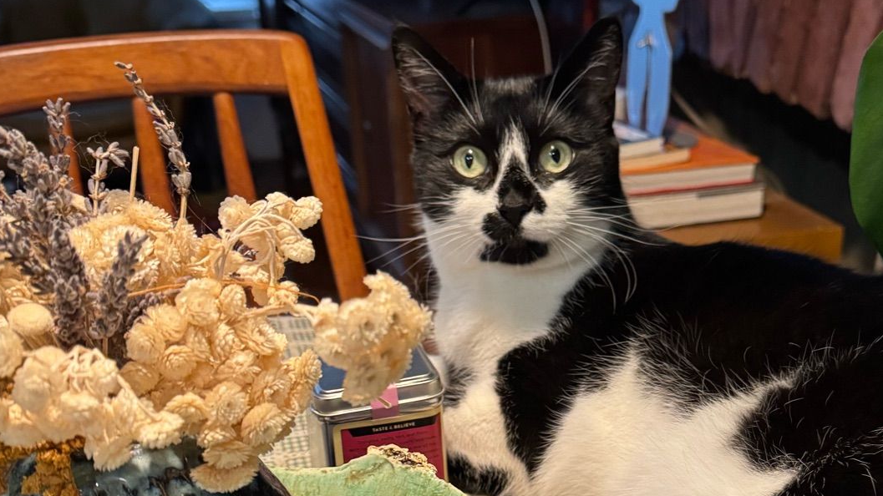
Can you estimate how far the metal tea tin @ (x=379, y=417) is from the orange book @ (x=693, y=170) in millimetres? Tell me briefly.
Best guess: 628 millimetres.
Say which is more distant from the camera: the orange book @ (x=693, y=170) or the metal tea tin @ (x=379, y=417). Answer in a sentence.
The orange book is the more distant one.
